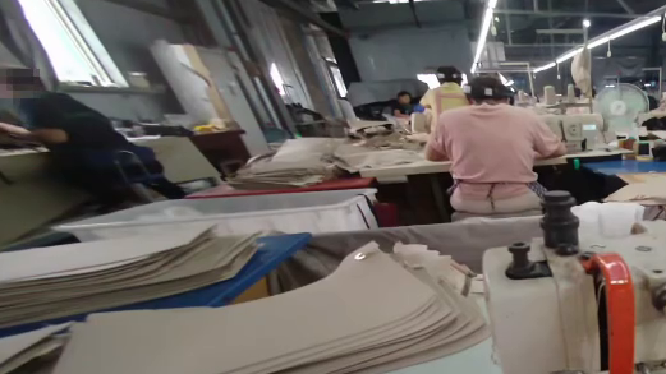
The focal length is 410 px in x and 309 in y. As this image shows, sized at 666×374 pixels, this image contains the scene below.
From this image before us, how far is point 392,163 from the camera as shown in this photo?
2.006 meters

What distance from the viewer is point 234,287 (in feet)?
2.417

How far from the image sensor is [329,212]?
4.613 ft

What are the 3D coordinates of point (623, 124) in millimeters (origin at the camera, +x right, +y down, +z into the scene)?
(1423, -566, 2076)

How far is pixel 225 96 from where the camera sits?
6542mm

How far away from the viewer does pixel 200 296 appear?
726 millimetres

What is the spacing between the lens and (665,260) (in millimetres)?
146

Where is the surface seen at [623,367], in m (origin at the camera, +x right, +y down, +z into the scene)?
(0.090, 0.084, 0.116)

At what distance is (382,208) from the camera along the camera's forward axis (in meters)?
1.773

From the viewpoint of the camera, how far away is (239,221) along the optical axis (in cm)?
144.8

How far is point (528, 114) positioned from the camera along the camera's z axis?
5.246 feet

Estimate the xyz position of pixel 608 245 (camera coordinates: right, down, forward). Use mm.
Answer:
(120, 30, 179)
